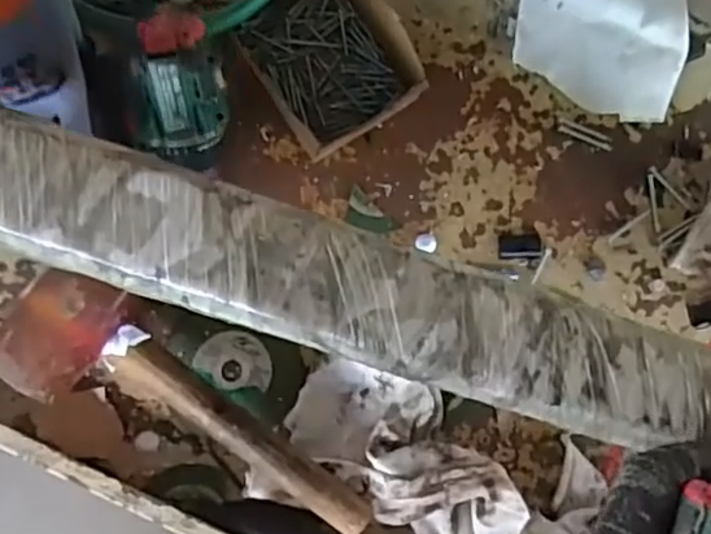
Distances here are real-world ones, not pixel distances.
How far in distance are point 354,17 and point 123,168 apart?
0.309 meters

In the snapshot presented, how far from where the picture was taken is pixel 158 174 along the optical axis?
34.8 centimetres

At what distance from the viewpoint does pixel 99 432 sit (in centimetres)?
55.2

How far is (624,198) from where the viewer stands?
61.9cm

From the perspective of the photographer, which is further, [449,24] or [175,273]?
[449,24]

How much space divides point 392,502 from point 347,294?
256 millimetres

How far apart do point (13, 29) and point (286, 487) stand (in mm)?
346

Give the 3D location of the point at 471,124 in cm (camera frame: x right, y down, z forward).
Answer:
(9.6, -11.8, 61.0)

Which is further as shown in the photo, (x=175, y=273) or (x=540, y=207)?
(x=540, y=207)

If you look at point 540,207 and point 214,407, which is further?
point 540,207

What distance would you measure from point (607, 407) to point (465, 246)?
25.7cm

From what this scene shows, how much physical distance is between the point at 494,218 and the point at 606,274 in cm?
10.5

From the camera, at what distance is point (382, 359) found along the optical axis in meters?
0.355

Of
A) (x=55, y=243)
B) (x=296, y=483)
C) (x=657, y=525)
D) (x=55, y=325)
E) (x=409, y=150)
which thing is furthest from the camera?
(x=409, y=150)

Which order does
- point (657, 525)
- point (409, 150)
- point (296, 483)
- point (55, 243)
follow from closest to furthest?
point (657, 525) → point (55, 243) → point (296, 483) → point (409, 150)

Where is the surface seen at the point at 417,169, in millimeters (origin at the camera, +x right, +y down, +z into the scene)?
(50, -79, 602)

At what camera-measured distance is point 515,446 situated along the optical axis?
0.594 metres

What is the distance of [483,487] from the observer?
543 millimetres

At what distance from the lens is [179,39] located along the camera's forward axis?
456mm

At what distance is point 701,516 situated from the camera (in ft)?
0.931

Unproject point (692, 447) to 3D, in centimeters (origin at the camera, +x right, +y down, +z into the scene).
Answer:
(14.2, 7.6, 31.1)

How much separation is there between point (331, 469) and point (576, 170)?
314 millimetres

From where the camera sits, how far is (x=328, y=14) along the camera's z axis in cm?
59.3
